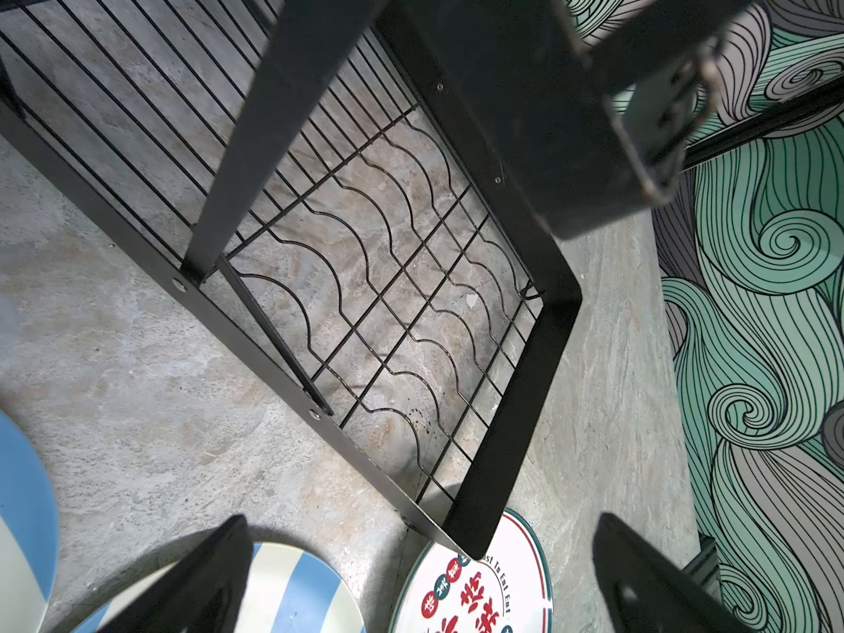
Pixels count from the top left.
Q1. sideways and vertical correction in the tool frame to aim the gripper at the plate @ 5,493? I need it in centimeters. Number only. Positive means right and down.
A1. (-19.8, 5.5)

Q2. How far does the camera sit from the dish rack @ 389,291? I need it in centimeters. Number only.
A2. 29.8

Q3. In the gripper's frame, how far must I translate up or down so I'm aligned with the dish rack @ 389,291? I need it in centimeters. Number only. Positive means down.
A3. 2.5

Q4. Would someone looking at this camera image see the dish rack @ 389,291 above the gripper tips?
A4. yes

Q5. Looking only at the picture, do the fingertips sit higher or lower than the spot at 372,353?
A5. lower

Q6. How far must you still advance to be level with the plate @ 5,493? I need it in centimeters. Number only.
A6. 5.3

